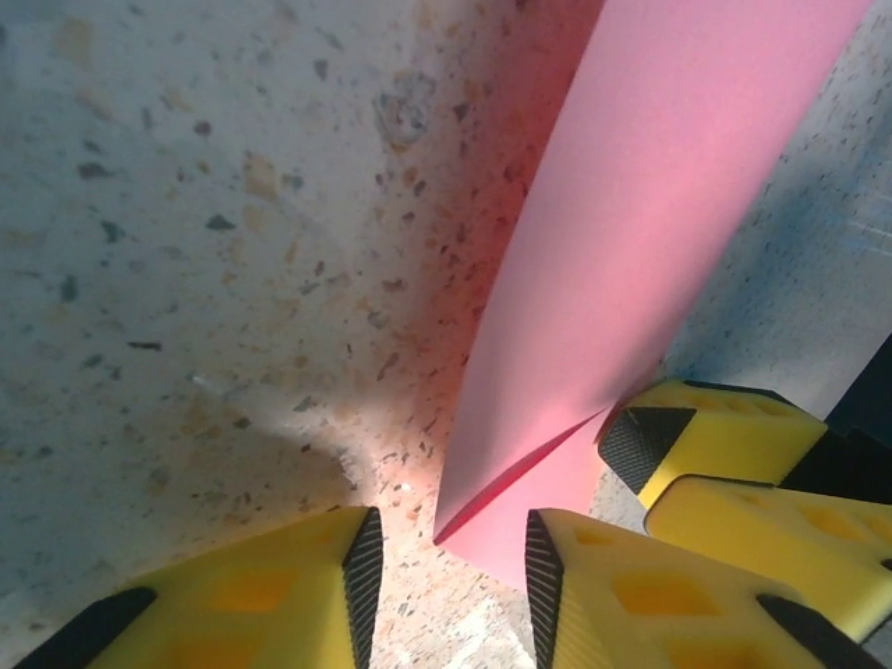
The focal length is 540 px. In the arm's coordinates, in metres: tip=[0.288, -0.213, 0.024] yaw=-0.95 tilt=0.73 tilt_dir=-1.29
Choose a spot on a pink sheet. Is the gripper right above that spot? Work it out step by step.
Pink sheet: at (691, 91)
Spot straight below the gripper: (403, 478)
Error right in the image ~ 0.064 m
Error up in the image ~ 0.058 m
Image right, in the arm's axes = (cos(yaw), sin(yaw)) = (cos(-0.95), sin(-0.95)) = (0.582, -0.813)
Image up, in the arm's axes = (-sin(yaw), cos(yaw)) = (0.813, 0.582)
Move = error right * image right + error up * image up = 0.064 * (0.582, -0.813) + 0.058 * (0.813, 0.582) = (0.084, -0.018) m
New position = tip + move = (0.288, -0.213) + (0.084, -0.018) = (0.372, -0.231) m
Length of the move = sqrt(0.084**2 + (-0.018)**2) = 0.086 m
Lined up (within 0.02 m)? 0.086 >= 0.02, so no
